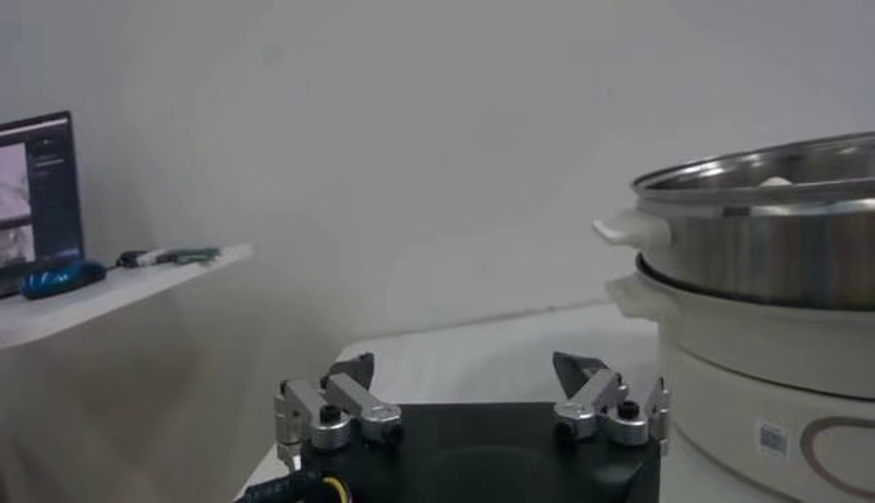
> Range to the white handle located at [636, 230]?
approx. 34.2 centimeters
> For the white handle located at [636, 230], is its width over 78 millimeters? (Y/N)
N
